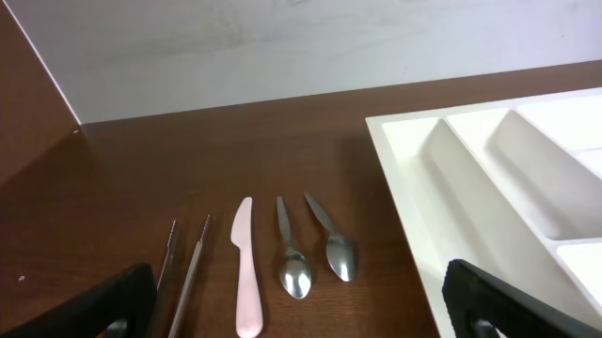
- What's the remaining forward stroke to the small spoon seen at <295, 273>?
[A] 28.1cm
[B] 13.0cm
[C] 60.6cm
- B
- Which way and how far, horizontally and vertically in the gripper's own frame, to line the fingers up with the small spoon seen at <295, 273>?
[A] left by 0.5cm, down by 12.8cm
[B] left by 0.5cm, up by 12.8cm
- A
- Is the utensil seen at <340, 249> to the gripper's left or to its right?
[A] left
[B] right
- B
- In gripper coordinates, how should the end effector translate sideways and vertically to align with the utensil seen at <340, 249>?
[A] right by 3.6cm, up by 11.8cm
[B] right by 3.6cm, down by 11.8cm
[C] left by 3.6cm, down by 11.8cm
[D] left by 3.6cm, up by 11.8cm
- B
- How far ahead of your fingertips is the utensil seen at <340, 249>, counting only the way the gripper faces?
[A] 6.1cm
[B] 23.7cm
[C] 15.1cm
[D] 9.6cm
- C
